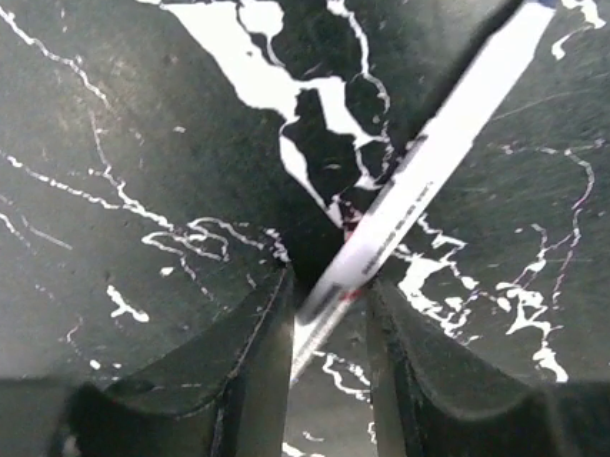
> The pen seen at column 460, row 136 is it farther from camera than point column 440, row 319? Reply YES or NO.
NO
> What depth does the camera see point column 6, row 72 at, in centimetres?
11 cm
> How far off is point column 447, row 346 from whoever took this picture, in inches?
4 in
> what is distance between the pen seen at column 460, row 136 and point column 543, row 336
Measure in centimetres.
8 cm
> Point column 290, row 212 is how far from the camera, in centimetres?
13 cm
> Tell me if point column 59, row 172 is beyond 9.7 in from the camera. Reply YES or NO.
NO
